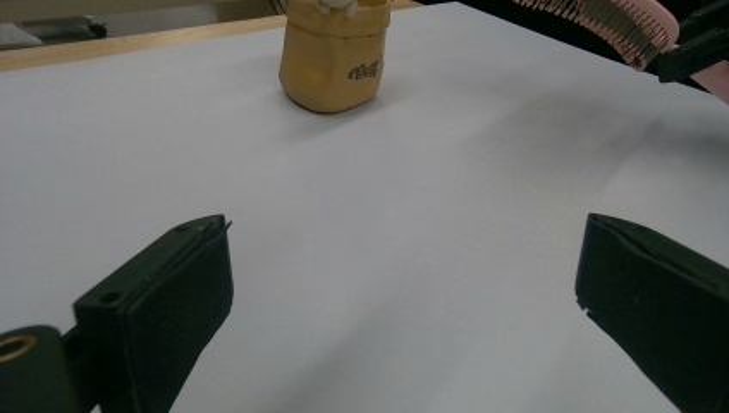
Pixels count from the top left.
> What depth would a depth sensor at the camera report for the brush bristles at (x=606, y=19) (centimeters)? Digits only.
25
> i need the depth for the cup at (x=336, y=55)
Give it in centimeters. Digits only.
26
> How far off is the brush bristles at (x=606, y=19) from the cup at (x=336, y=55) (centimeters)? Digits only.
19
> Need the closer of the spot at pixel (x=702, y=145) and the spot at pixel (x=690, y=317) to the camera.
spot at pixel (x=690, y=317)
> What's the as-the-crow-flies distance from the spot at pixel (x=140, y=54) to the spot at pixel (x=554, y=203) (centimeters)? Digits only.
37
> Work out how far the spot at pixel (x=645, y=19) is from the camera's viewpoint. Give it in centimeters. Digits only.
24
